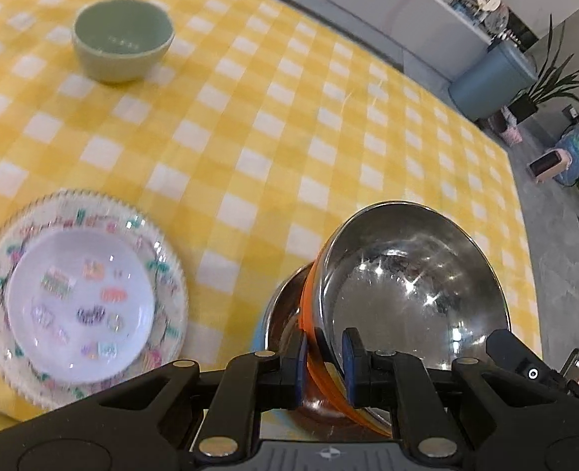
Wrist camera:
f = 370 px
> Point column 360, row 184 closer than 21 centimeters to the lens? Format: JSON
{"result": false}
